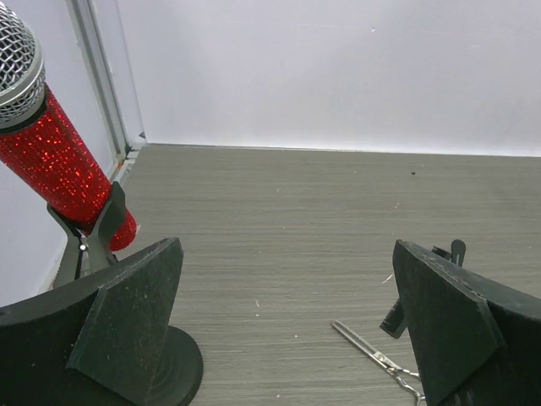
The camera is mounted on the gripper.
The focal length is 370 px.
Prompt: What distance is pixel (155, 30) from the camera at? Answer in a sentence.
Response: The depth at pixel (155, 30) is 25.4 inches.

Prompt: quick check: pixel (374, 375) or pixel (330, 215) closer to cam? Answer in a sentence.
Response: Of pixel (374, 375) and pixel (330, 215), the lower depth value goes to pixel (374, 375).

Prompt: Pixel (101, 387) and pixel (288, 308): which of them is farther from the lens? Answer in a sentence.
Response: Depth comparison of pixel (101, 387) and pixel (288, 308): the farther is pixel (288, 308).

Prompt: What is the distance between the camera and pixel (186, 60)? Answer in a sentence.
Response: In camera coordinates, pixel (186, 60) has a depth of 26.6 inches.

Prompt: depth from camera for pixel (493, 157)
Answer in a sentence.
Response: The z-distance from the camera to pixel (493, 157) is 29.5 inches.

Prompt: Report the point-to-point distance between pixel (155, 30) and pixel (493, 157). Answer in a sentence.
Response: Taking depth into account, pixel (155, 30) and pixel (493, 157) are 28.1 inches apart.

